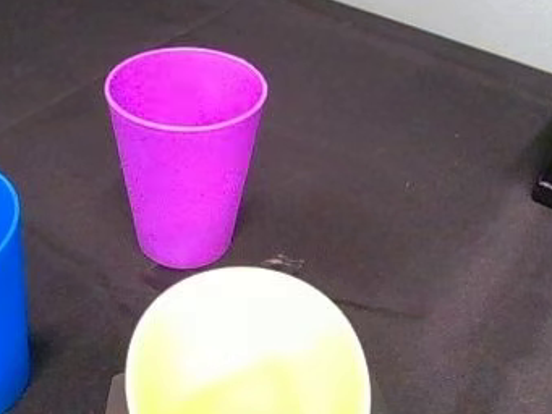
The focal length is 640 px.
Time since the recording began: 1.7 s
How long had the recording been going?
1.7 s

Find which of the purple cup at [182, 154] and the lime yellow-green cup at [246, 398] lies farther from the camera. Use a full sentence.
Between the purple cup at [182, 154] and the lime yellow-green cup at [246, 398], the more distant from the lens is the purple cup.

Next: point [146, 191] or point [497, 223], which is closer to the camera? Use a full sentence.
Looking at point [146, 191] and point [497, 223], the camera sits closer to point [146, 191].

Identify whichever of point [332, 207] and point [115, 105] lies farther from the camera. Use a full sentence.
Between point [332, 207] and point [115, 105], the one lying at greater depth is point [332, 207].

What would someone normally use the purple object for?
It is normally used for holding a drink.

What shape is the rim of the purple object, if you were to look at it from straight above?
A circle

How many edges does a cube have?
Twelve edges

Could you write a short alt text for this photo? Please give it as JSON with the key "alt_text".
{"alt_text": "A bright purple cup on a dark cloth, with a blue object at the left edge and a pale yellow object in front."}

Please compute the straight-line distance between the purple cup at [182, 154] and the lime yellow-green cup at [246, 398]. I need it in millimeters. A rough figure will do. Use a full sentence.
Between the purple cup at [182, 154] and the lime yellow-green cup at [246, 398], the distance is 92 millimeters.

